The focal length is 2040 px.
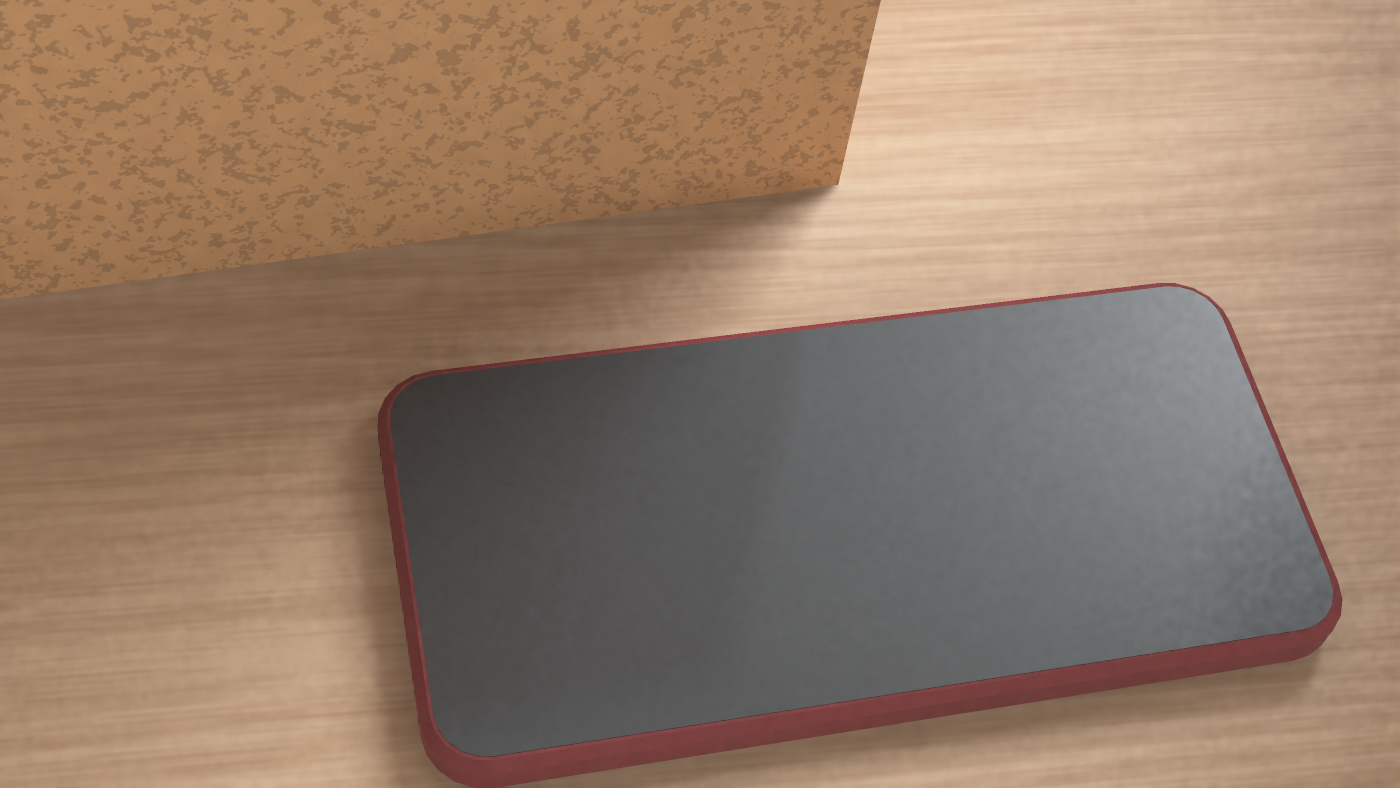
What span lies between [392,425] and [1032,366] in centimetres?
10.3

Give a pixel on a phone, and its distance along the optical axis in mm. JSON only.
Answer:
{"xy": [838, 529], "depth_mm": 309}

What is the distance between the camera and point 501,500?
0.307 metres

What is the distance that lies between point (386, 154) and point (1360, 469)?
16.6 cm

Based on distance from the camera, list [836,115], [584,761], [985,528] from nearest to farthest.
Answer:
[584,761]
[985,528]
[836,115]

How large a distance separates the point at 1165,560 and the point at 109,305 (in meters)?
0.172

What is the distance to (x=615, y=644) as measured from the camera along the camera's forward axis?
296mm

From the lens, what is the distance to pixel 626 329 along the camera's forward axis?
33.6cm

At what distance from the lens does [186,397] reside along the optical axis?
322 mm

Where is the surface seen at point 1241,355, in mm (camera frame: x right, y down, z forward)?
(89, -6, 335)

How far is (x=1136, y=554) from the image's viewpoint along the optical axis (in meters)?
0.312

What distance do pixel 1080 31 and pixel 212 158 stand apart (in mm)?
165

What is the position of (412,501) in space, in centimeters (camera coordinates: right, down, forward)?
(-4.3, 1.6, 30.6)

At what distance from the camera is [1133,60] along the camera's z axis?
0.379m

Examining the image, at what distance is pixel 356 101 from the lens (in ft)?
1.015

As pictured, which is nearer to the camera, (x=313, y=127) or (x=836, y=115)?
(x=313, y=127)

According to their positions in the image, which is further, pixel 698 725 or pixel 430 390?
pixel 430 390

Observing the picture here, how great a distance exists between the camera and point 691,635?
29.8cm
